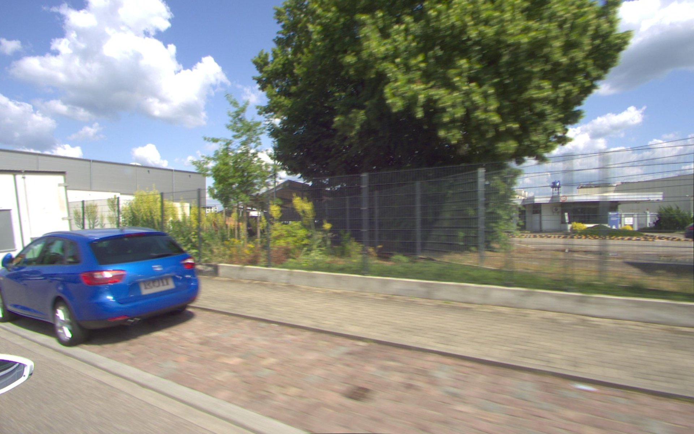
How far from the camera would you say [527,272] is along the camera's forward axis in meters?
6.97

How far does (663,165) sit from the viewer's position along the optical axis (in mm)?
4395

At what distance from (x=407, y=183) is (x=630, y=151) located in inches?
329

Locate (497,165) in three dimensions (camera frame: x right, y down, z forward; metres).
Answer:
(4.19, -1.55, 9.90)

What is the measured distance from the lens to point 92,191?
4719 cm

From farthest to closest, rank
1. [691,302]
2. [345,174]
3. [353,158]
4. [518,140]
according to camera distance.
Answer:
1. [353,158]
2. [345,174]
3. [518,140]
4. [691,302]

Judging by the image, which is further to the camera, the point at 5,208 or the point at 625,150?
the point at 5,208

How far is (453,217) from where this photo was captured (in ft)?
35.4

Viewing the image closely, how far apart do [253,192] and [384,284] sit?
7.99 m

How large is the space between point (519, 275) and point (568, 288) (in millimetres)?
1159

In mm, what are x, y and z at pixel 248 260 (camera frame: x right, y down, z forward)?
(-2599, 931, 9344)

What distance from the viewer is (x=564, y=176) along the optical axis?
5.07 m

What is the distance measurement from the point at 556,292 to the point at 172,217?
37.8 feet

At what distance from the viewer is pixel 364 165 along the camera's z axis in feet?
58.3

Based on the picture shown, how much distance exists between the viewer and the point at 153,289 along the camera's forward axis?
4.83 m

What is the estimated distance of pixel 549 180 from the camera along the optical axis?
6492 mm

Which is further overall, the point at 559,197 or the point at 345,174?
the point at 559,197

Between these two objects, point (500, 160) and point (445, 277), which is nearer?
point (445, 277)

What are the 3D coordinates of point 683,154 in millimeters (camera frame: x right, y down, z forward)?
(4470, -881, 4723)

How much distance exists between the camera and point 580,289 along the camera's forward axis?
544 centimetres

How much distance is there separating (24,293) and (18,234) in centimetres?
396

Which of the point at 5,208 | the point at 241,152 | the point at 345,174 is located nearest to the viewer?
the point at 5,208

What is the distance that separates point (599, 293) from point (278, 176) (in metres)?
11.5
